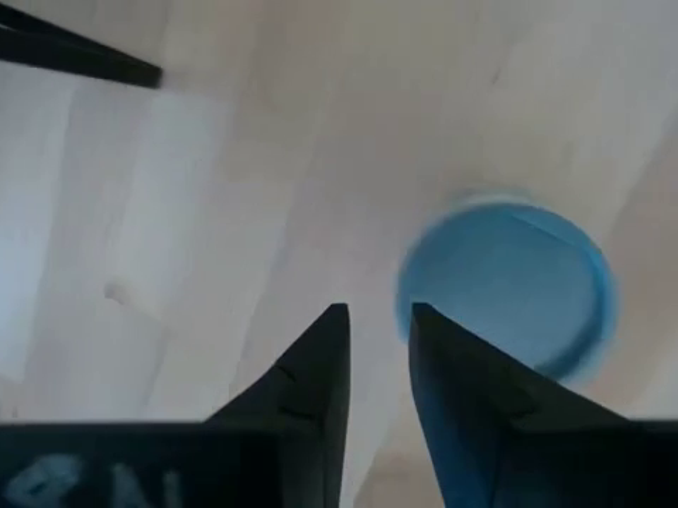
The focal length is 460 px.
Guess how far point (449, 325) is from the lens. Answer in centimeters.
About 9.2 cm.

Say how much deeper point (24, 336) sits than point (387, 369). Answer in centimeters.
About 5.8 cm.

So how far away from us is point (187, 297) in this picture? Answer in centimeters.
About 26.0 cm.

